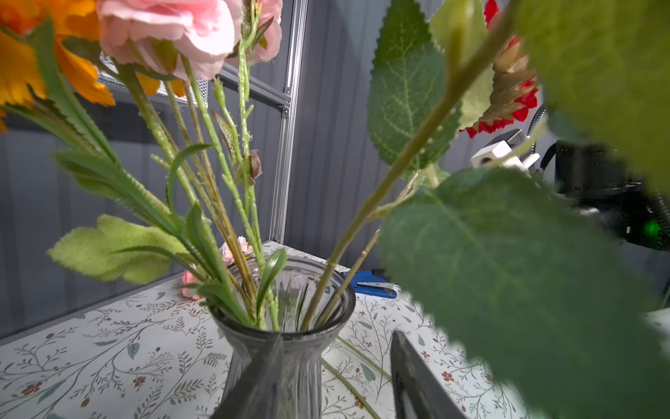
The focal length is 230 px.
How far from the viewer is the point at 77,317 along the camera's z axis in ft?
1.25

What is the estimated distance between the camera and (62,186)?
0.37m

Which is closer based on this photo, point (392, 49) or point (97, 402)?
point (392, 49)

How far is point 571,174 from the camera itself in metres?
0.27

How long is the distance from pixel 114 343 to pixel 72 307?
15.1 cm

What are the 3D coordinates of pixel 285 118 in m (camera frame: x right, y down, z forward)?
(-0.168, -0.285, 0.793)

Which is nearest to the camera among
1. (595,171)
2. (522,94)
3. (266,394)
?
(266,394)

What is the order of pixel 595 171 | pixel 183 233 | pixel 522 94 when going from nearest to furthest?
pixel 183 233, pixel 522 94, pixel 595 171

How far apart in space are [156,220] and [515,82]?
0.845 feet

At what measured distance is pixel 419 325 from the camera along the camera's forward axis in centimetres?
50.1

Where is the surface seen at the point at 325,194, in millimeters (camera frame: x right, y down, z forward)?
(-33, -46, 804)

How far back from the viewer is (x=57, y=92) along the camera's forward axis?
8.7 centimetres

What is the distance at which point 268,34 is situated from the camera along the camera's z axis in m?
0.20

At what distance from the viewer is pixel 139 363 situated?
32.4 cm

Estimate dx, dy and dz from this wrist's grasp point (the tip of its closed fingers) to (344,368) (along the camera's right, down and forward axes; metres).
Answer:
(0.015, 0.185, 0.274)

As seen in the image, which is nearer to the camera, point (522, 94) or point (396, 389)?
point (396, 389)

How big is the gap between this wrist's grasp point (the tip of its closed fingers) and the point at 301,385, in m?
0.07

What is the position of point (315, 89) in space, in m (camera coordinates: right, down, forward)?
(-0.063, -0.367, 0.771)

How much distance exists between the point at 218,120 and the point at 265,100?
0.61 meters

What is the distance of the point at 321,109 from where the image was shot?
77.1cm

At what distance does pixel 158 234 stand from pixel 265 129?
683mm

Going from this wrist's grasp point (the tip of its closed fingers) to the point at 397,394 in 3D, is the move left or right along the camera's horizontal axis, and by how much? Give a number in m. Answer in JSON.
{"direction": "right", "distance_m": 0.022}

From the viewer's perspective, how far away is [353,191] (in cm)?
76.1

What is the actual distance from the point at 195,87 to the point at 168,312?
1.433ft

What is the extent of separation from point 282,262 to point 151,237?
0.07m

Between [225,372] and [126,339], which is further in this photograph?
[126,339]

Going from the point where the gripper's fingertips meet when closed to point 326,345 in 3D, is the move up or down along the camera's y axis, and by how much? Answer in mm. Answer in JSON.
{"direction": "down", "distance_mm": 26}
